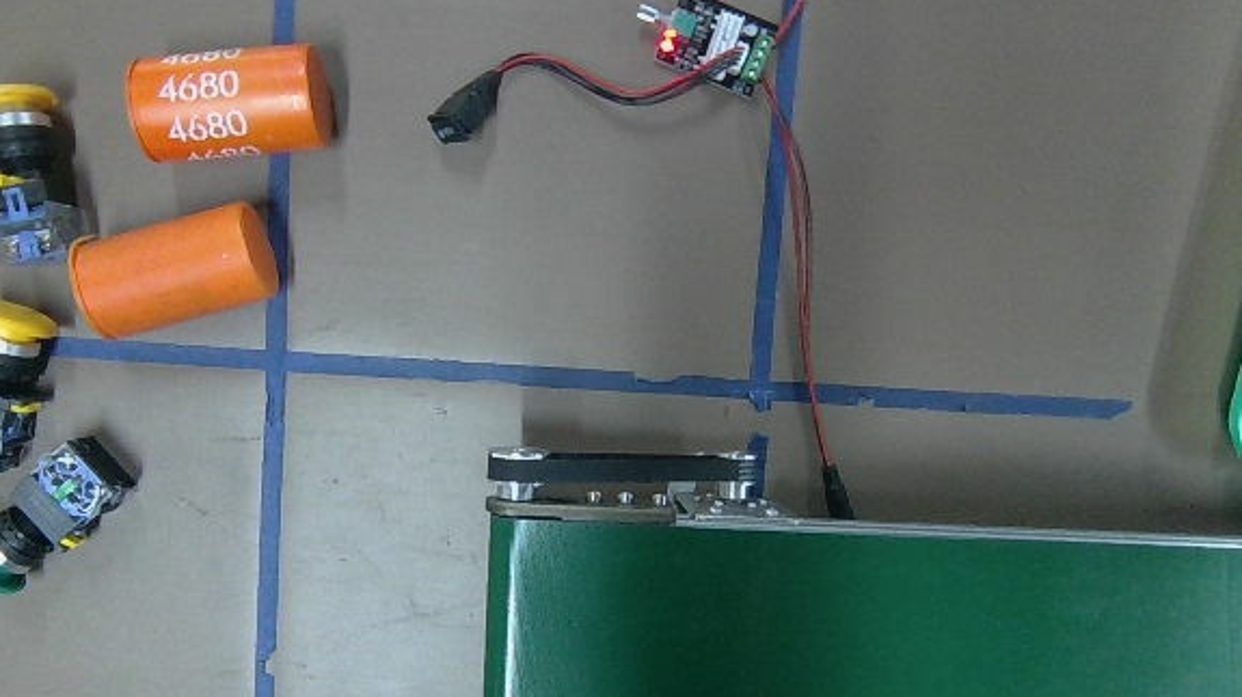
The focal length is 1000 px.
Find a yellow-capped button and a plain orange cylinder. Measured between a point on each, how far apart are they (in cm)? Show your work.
Yellow-capped button: pixel (5, 320), depth ~ 46.3 cm
Plain orange cylinder: pixel (208, 262), depth ~ 45.1 cm
Gap across the image ~ 10.1 cm
Depth gap = 46.3 - 45.1 = 1.2 cm
Total distance = sqrt(gap across the image**2 + depth gap**2) = sqrt(10.1**2 + 1.2**2) = 10.2 cm
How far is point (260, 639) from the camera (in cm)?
51.0
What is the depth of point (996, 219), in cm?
48.6
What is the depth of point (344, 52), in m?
0.48
